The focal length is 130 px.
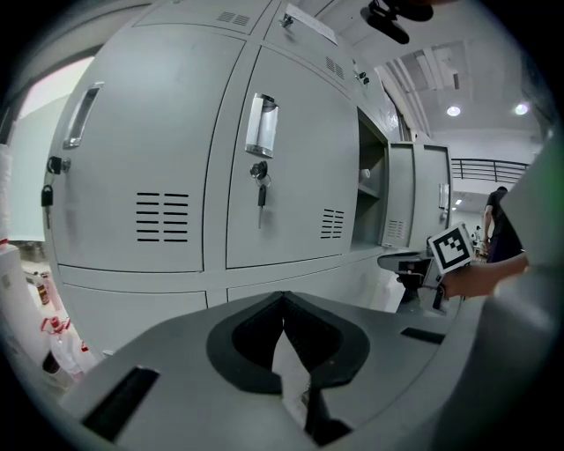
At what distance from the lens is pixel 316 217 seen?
0.243 metres

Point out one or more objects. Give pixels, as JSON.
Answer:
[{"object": "person", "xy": [495, 219]}]

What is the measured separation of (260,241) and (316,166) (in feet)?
0.552

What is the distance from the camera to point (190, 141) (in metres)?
0.129

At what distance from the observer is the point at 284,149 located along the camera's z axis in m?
0.192

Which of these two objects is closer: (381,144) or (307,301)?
(307,301)

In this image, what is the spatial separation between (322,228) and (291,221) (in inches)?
2.95

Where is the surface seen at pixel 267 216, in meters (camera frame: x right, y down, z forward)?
(-0.021, -0.016, 0.196)

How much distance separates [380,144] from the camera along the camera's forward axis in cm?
42.3

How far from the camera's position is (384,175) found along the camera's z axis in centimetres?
44.4

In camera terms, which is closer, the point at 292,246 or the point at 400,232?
the point at 292,246

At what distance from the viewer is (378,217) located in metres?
0.490

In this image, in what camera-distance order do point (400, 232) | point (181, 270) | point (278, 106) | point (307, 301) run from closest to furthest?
point (307, 301) < point (181, 270) < point (278, 106) < point (400, 232)

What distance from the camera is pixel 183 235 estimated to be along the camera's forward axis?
0.471 feet

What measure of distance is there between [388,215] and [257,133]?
527 mm

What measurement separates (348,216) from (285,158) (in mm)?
200

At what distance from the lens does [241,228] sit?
179 millimetres

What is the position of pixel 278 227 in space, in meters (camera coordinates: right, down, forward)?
(-0.004, 0.002, 0.208)
